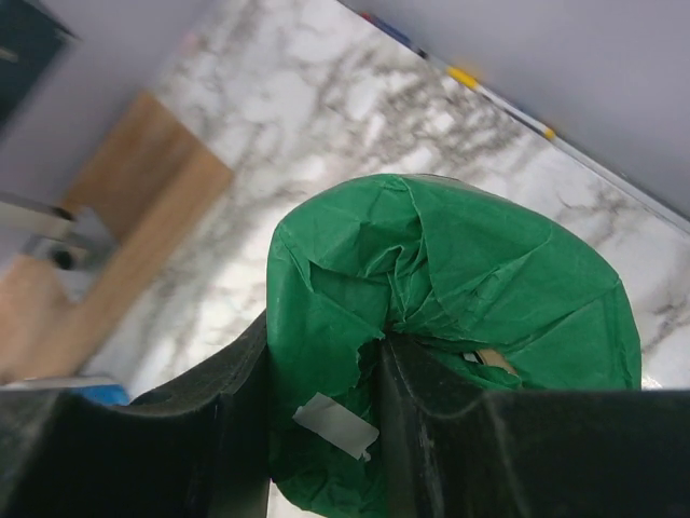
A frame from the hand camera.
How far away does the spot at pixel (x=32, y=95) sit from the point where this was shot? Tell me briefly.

Depth: 25.6 centimetres.

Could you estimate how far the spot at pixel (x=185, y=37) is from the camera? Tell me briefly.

Around 59.2 centimetres.

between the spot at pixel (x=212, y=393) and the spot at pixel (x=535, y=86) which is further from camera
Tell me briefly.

the spot at pixel (x=535, y=86)

